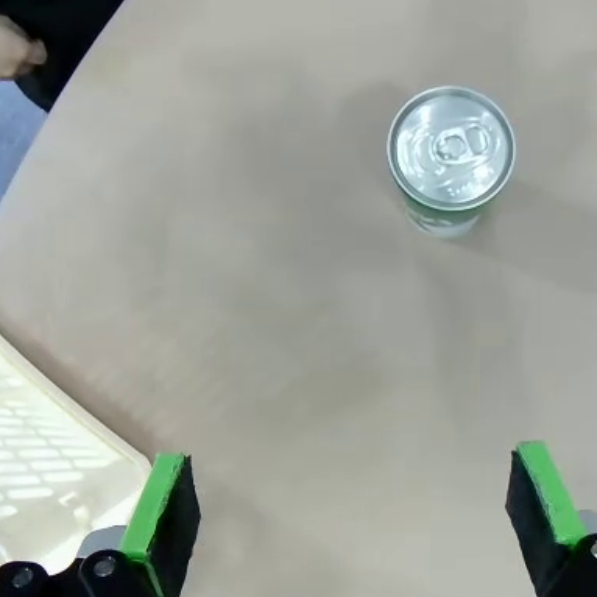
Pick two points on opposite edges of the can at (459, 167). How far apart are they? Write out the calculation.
Real size ≈ 5.2 cm
Opposite edges: (395, 118), (496, 195)
Size in pixels = √((496 - 395)² + (195 - 118)²) = 127 px
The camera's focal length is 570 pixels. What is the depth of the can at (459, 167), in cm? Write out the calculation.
Distance = focal length · real size / size in pixels = 570 · 5.2 / 127 = 23.3 cm
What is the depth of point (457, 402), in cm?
35.2
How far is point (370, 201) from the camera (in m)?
0.36
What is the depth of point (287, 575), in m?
0.37
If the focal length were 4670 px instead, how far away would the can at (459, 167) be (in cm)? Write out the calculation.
Distance = focal length · real size / size in pixels = 4670 · 5.2 / 127 = 191.2 cm
